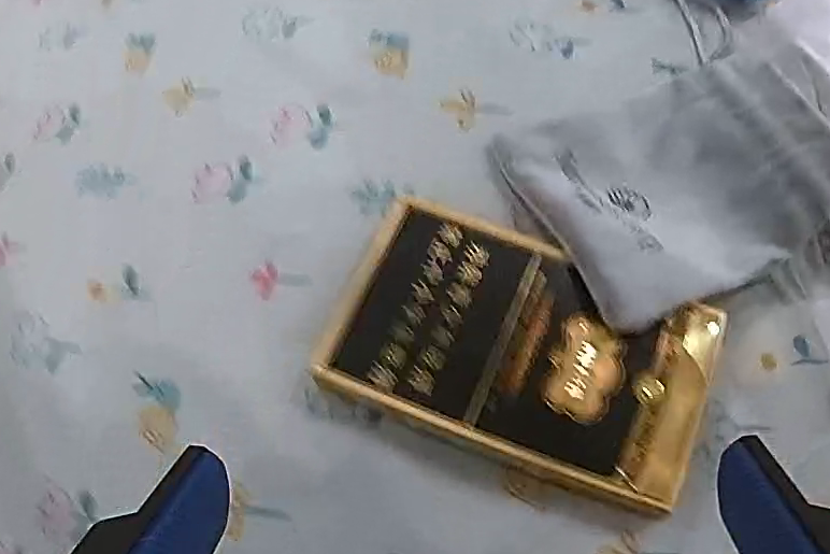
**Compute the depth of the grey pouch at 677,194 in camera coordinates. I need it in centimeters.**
Approx. 19.1 centimeters

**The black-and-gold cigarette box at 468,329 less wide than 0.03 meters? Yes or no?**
No

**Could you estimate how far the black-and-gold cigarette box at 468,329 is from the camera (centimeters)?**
Approx. 16.0 centimeters

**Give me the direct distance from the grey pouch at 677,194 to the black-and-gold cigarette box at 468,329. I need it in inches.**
Approx. 3.1 inches

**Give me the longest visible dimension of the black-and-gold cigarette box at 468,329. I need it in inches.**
Approx. 3.6 inches

